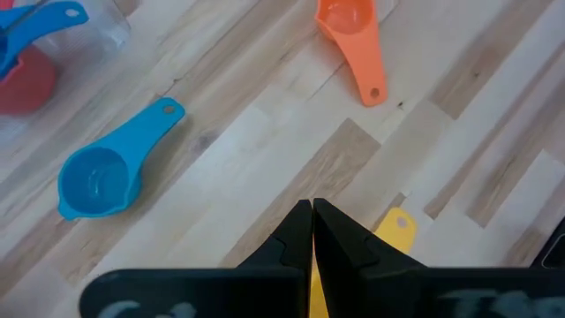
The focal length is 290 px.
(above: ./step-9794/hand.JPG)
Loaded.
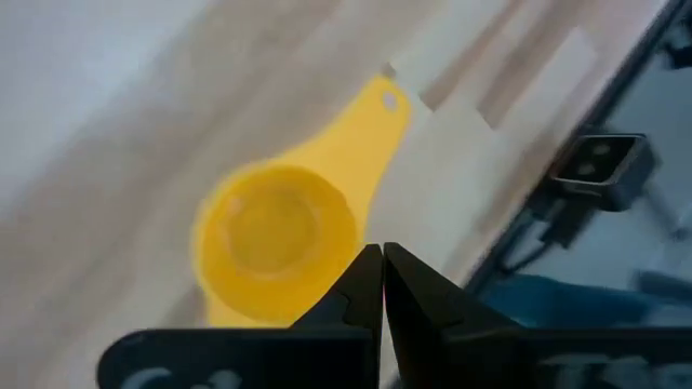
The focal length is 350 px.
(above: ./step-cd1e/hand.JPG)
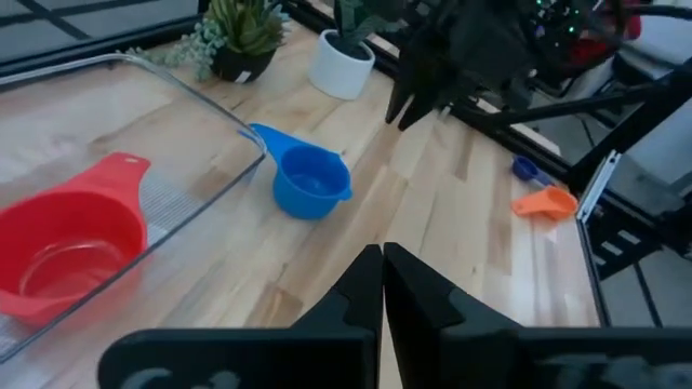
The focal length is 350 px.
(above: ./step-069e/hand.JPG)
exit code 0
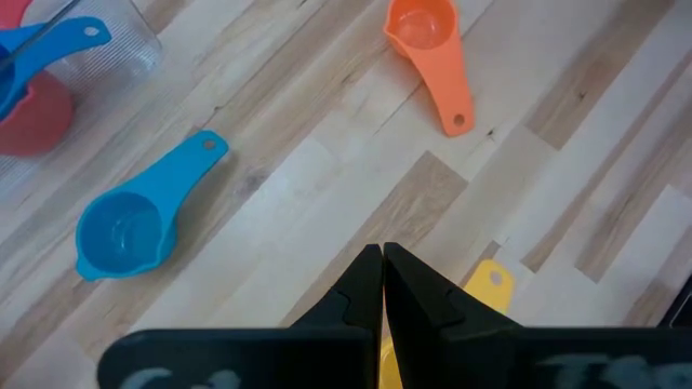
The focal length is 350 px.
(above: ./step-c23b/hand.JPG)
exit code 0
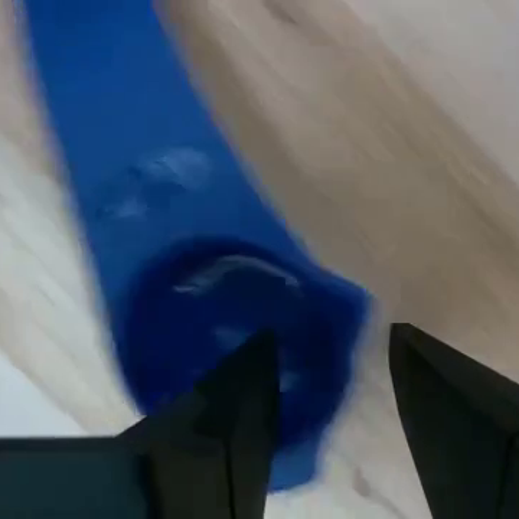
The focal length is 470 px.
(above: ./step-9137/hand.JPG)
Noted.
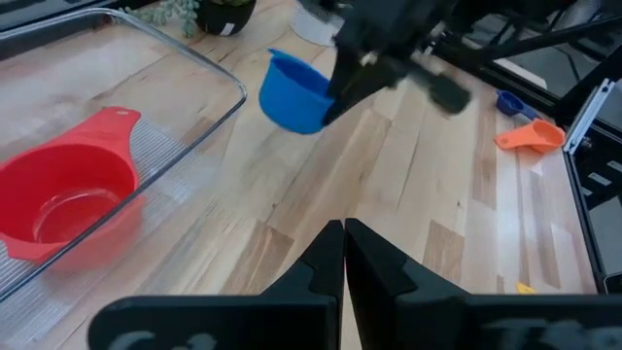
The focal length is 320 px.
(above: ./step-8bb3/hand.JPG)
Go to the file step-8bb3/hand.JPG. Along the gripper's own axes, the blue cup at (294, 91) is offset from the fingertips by three centimetres left, three centimetres up and nineteen centimetres forward.
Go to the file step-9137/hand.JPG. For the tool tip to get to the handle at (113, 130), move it five centimetres left, five centimetres up and one centimetre forward.
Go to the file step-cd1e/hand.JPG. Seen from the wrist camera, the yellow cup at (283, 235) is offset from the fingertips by five centimetres left.
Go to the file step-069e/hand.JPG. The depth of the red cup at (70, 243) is twenty-six centimetres.
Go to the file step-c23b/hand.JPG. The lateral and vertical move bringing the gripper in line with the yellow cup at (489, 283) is nine centimetres right and nine centimetres down.
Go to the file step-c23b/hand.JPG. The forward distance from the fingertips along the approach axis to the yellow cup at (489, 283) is twelve centimetres.
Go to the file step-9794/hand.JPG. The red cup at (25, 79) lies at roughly twenty-seven centimetres from the camera.
